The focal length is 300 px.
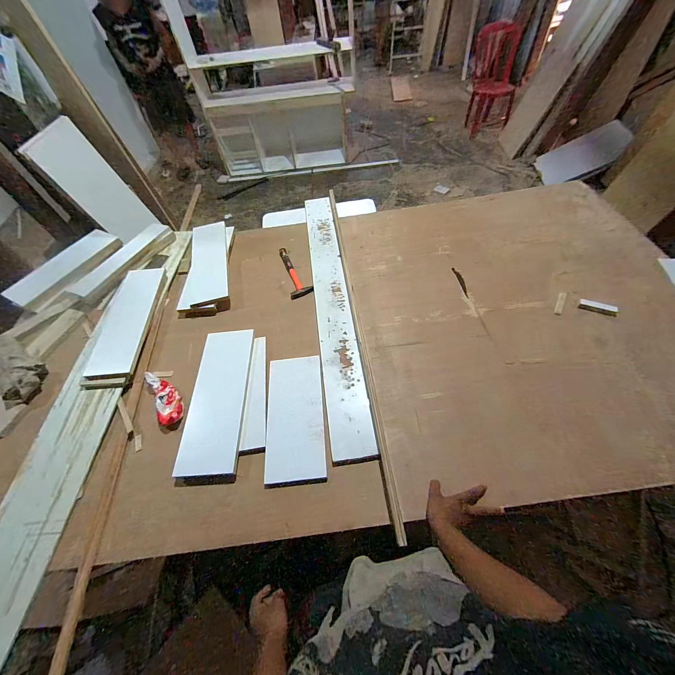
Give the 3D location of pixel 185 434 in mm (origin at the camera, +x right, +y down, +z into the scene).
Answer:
(-421, 269, 820)

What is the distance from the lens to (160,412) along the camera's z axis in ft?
2.873

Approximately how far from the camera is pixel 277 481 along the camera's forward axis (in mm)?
771

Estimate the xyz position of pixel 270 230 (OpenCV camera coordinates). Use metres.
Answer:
(-0.306, -0.490, 1.358)

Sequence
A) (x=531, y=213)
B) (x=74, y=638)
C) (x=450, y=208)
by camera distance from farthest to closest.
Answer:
(x=450, y=208), (x=531, y=213), (x=74, y=638)

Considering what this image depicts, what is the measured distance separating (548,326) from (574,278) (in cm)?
24.7

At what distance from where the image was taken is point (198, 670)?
2.054 ft

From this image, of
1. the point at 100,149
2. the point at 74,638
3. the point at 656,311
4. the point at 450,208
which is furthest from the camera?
the point at 100,149

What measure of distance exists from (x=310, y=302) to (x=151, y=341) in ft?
1.893

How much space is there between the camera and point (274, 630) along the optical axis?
2.130 feet

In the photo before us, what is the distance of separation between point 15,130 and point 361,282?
1.519 m

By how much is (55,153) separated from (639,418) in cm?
238.5

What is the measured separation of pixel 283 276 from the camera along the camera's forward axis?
120.9 cm

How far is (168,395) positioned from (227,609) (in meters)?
0.564

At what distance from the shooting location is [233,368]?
0.935 metres

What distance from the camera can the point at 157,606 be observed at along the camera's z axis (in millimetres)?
684

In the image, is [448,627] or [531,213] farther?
[531,213]

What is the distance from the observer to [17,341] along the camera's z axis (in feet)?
3.517

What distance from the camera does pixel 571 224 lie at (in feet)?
3.852

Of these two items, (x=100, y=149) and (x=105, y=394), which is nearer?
(x=105, y=394)

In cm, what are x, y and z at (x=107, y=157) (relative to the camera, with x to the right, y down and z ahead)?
(-129.1, -100.9, 166.2)

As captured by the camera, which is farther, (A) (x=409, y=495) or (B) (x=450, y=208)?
(B) (x=450, y=208)

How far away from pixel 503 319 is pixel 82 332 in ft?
5.071
